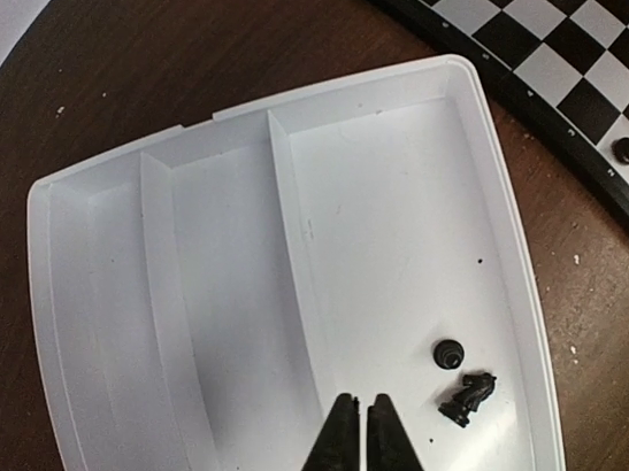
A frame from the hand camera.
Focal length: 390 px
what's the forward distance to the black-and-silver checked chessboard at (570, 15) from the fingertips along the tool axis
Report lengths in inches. 6.9in
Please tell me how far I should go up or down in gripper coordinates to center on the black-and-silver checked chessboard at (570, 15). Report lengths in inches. up 4.6in
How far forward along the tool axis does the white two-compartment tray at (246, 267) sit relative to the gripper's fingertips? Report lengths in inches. 4.4in
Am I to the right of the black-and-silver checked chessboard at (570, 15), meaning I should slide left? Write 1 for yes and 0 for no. 0
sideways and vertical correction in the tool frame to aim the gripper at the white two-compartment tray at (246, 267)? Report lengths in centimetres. left 6.5cm / down 2.8cm
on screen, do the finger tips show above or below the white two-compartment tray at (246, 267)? below
